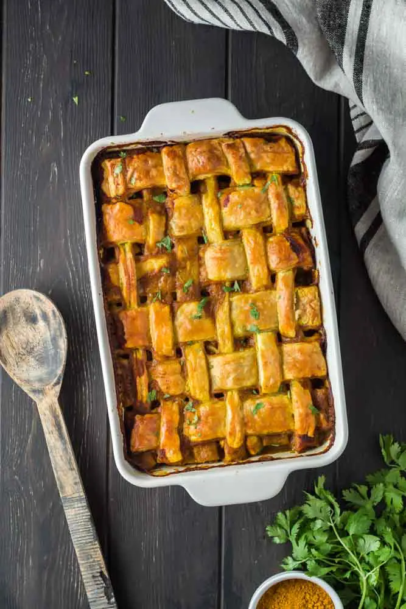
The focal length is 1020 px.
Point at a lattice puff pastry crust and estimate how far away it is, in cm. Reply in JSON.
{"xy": [212, 301], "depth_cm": 96.0}
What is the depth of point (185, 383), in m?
0.956
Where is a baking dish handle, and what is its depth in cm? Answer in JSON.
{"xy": [191, 118], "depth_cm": 95.0}
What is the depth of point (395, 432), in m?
1.051
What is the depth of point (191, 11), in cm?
100.4
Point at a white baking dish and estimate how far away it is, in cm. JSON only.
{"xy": [238, 473], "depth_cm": 93.9}
